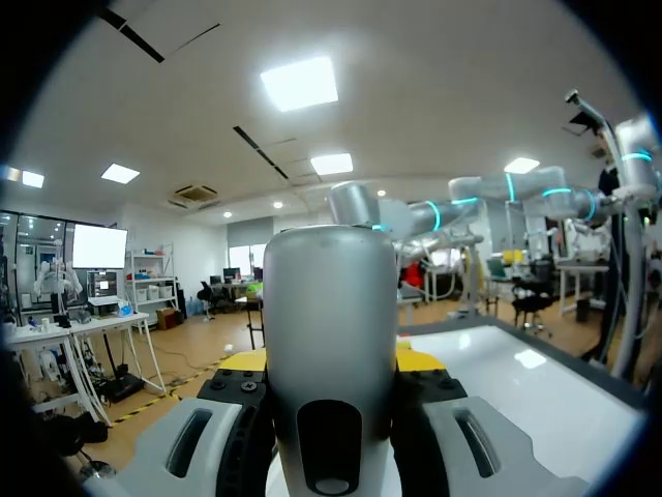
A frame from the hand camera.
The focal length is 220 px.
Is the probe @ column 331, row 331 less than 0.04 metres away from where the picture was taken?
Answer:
no
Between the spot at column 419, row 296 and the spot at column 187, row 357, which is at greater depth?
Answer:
spot at column 187, row 357
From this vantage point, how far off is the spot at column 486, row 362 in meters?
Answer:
0.41
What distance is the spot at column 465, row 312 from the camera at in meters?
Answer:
2.20
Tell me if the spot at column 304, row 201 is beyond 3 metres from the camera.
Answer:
yes
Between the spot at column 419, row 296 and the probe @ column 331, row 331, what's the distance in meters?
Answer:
1.76
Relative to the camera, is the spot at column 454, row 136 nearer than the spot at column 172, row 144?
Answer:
no
